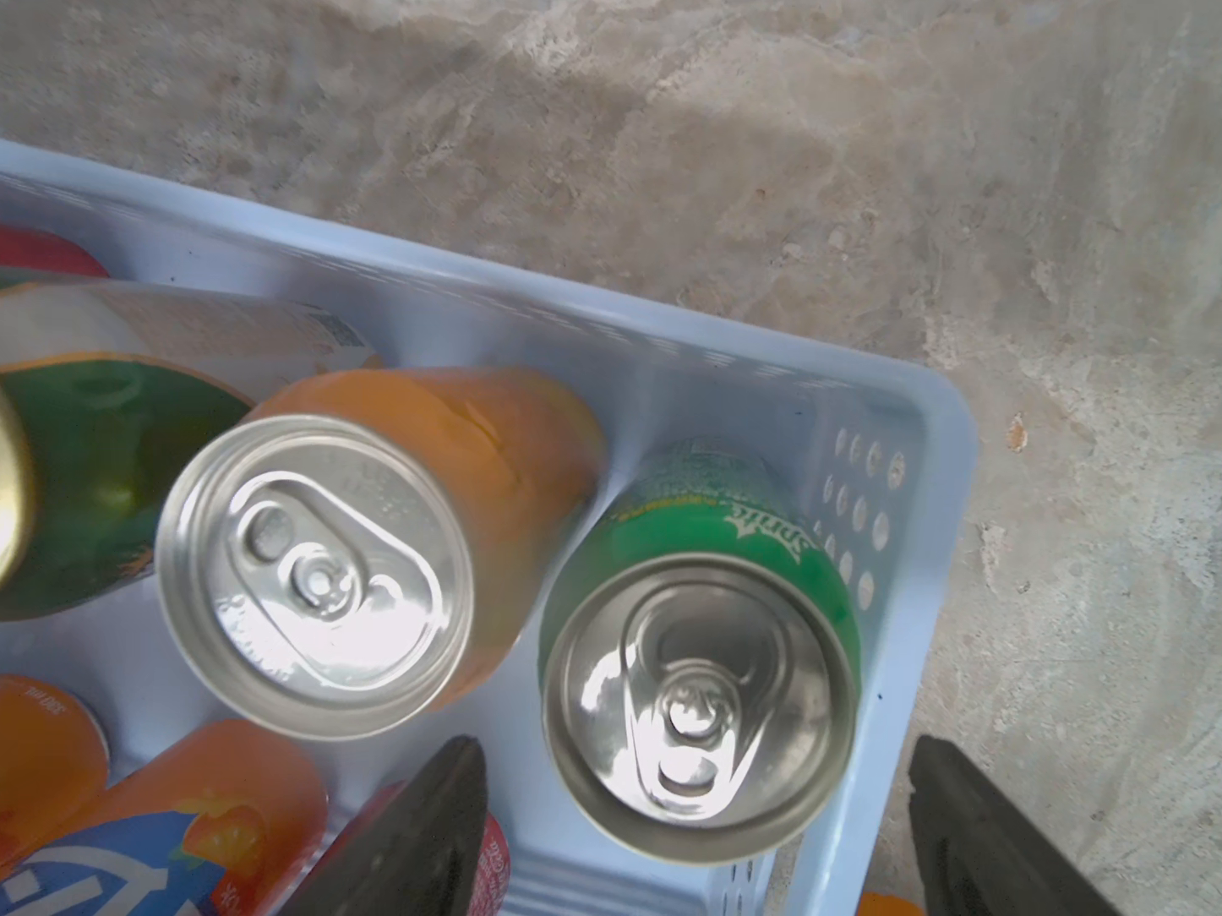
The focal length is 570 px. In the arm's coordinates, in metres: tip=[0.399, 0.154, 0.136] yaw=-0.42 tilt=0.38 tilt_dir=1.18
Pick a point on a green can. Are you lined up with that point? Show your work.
Green can: at (701, 653)
Where the gripper would land: (699, 741)
Gap right in the picture ≈ 0.000 m
Gap up in the picture ≈ 0.014 m
Picture right, in the arm's axes = (cos(yaw), sin(yaw)) = (cos(-0.42), sin(-0.42)) = (0.913, -0.408)
Picture up, in the arm's axes = (-sin(yaw), cos(yaw)) = (0.408, 0.913)
Move = gap right × picture right + gap up × picture up = 0.000 × (0.913, -0.408) + 0.014 × (0.408, 0.913) = (0.006, 0.013) m
New position = tip + move = (0.399, 0.154) + (0.006, 0.013) = (0.405, 0.167) m
Distance to move = √(0.006² + 0.013²) = 0.014 m
Lined up (within 0.02 m)? 0.014 < 0.02, so yes
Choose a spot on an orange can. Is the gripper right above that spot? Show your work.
Orange can: at (24, 791)
Where the gripper would land: (699, 741)
Gap right in the picture ≈ -0.234 m
Gap up in the picture ≈ -0.072 m
Picture right, in the arm's axes = (cos(yaw), sin(yaw)) = (cos(-0.42), sin(-0.42)) = (0.913, -0.408)
Picture up, in the arm's axes = (-sin(yaw), cos(yaw)) = (0.408, 0.913)
Move = gap right × picture right + gap up × picture up = -0.234 × (0.913, -0.408) + (-0.072) × (0.408, 0.913) = (-0.243, 0.030) m
New position = tip + move = (0.399, 0.154) + (-0.243, 0.030) = (0.156, 0.184) m
Distance to move = √((-0.243)² + 0.030²) = 0.245 m
Lined up (within 0.02 m)? 0.245 ≥ 0.02, so no
